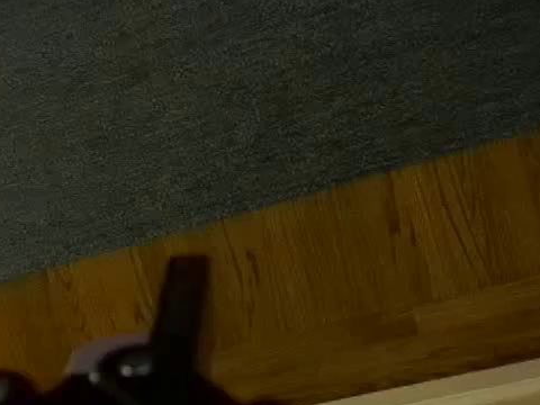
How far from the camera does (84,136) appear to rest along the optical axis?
1.292 m

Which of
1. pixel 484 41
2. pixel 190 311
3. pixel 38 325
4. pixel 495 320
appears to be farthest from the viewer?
pixel 38 325

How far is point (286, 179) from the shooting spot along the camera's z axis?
4.056ft

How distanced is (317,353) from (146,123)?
509mm

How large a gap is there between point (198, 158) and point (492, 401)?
573 millimetres

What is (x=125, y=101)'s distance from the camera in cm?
126.4

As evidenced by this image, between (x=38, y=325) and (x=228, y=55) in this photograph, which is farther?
(x=38, y=325)

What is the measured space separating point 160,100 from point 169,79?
0.036 m

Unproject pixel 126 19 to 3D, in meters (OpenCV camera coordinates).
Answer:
(-0.212, -0.271, 1.235)

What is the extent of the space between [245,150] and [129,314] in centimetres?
47.6

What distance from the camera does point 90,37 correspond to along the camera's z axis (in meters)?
1.254

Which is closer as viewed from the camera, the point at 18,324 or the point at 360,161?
the point at 360,161

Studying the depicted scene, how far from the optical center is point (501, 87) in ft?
3.699

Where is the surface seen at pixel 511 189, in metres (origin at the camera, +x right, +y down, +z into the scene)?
(0.388, -0.021, 1.324)

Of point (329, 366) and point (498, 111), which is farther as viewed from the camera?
point (329, 366)

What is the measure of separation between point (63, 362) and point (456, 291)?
0.763 meters

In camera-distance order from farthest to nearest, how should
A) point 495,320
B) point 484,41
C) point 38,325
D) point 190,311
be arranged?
point 38,325
point 495,320
point 484,41
point 190,311

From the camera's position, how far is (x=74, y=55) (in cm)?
126.6

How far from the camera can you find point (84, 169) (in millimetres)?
1306

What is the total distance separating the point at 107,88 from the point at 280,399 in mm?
631

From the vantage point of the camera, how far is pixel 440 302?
1.379m

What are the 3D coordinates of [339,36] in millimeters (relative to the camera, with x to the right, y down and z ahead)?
(97, -233, 1163)

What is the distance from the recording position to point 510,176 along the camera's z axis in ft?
4.335
